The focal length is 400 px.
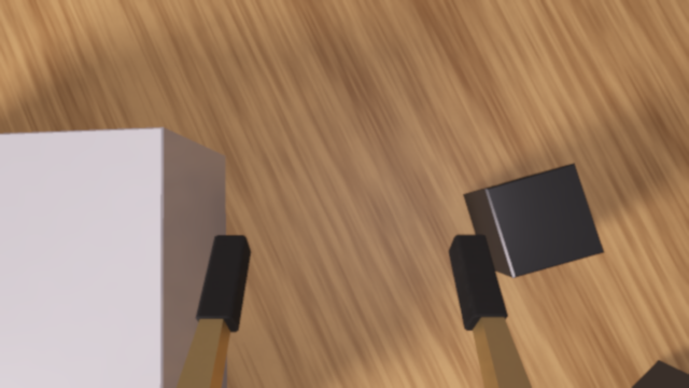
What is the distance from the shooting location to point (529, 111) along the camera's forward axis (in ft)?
0.806

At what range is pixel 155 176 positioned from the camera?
0.171 metres

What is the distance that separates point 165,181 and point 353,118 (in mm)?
121

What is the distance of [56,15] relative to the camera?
264 mm

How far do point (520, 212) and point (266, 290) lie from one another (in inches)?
6.00

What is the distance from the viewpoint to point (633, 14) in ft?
0.809

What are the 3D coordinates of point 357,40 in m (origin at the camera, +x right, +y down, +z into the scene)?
(0.009, -0.098, 0.253)

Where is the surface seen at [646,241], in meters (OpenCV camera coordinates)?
(0.180, 0.029, 0.238)

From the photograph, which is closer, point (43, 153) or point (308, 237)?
point (43, 153)

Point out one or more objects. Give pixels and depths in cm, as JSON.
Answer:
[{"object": "block", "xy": [535, 221], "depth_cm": 19.6}, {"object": "box", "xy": [103, 254], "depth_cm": 17.0}]

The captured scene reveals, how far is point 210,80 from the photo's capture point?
25.6cm

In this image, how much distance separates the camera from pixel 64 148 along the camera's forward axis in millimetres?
174

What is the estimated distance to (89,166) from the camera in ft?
0.567

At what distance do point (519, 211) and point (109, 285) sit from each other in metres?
0.191

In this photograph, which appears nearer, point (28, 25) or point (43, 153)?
point (43, 153)

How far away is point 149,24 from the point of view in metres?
0.260

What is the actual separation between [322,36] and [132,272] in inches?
6.93

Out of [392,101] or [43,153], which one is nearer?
[43,153]
